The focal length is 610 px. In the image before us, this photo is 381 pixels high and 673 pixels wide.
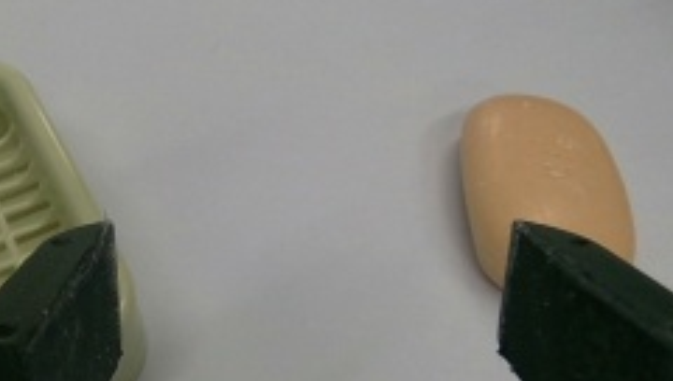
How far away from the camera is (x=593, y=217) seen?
0.214 metres

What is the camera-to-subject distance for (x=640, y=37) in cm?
33.8

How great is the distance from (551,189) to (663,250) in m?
0.061

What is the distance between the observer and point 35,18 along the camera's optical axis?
26.1 cm

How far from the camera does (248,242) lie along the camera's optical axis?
0.209m

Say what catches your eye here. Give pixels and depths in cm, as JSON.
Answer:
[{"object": "bar", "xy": [548, 186], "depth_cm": 21.9}]

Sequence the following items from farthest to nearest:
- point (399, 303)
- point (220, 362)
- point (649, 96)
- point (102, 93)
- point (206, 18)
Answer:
point (649, 96) > point (206, 18) > point (102, 93) > point (399, 303) > point (220, 362)

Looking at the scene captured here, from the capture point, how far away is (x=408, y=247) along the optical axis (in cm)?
22.1

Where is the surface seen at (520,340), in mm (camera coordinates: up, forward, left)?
(-23, 95, -27)

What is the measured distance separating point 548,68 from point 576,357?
0.804 ft

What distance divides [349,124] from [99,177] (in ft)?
0.337

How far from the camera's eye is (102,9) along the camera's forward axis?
0.898 ft

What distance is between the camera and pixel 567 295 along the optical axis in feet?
0.281

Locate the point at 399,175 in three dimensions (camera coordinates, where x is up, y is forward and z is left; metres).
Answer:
(0.006, 0.243, -0.023)

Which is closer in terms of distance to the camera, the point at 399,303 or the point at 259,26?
the point at 399,303

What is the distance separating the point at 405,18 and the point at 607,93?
0.099 meters

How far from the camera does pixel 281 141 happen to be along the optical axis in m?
0.243

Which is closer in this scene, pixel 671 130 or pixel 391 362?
pixel 391 362
